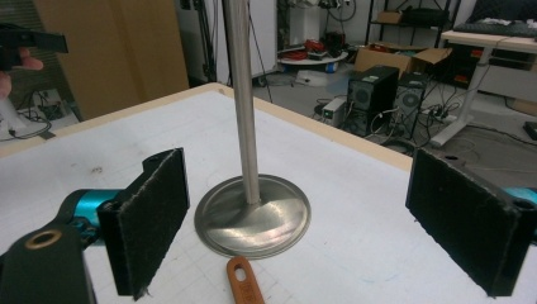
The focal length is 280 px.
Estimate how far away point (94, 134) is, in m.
0.555
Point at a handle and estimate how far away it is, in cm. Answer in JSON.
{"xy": [245, 288], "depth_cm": 25.5}
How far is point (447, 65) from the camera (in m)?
2.357
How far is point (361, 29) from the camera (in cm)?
305.8
